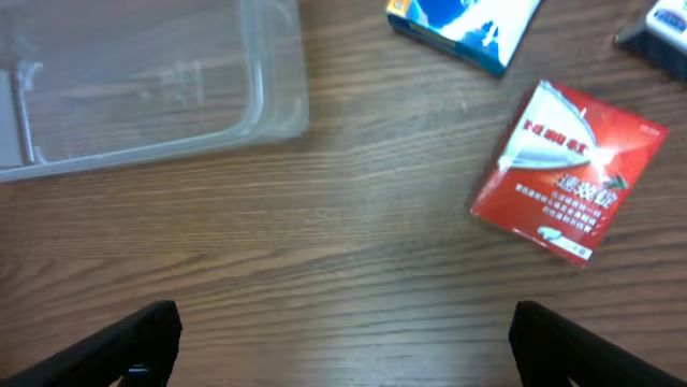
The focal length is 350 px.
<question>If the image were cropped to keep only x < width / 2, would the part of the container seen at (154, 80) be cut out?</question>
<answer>No</answer>
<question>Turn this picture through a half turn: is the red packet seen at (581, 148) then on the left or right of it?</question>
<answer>Left</answer>
